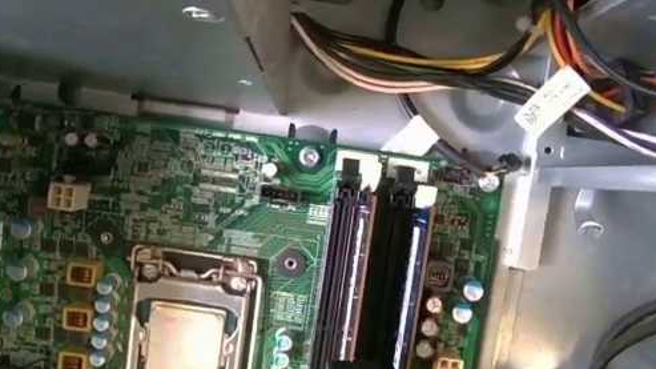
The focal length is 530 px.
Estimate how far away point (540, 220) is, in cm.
21.8
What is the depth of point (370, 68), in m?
0.20
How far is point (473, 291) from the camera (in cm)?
20.6
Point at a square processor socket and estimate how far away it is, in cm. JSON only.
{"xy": [181, 353], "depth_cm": 21.0}
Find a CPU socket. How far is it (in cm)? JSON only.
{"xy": [196, 309], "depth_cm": 21.0}
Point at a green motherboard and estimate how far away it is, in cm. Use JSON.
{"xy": [133, 269], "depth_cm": 20.9}
